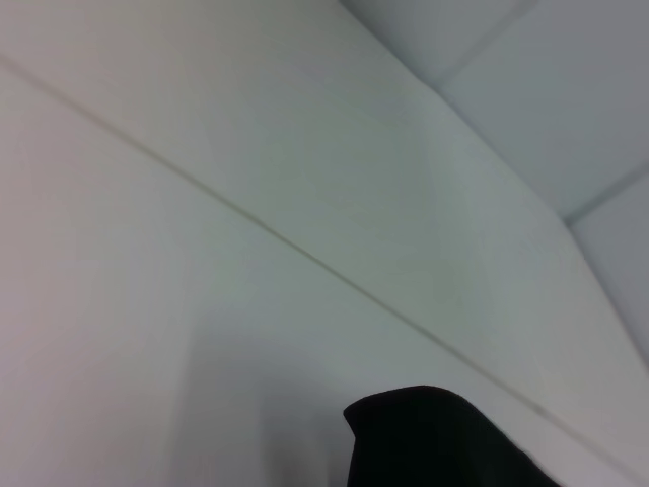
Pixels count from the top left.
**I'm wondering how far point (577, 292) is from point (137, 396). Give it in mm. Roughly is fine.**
733mm

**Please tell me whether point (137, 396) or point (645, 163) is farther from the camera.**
point (645, 163)

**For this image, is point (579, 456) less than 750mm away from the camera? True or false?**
true

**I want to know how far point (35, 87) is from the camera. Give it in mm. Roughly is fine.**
253mm

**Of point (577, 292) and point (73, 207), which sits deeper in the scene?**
point (577, 292)

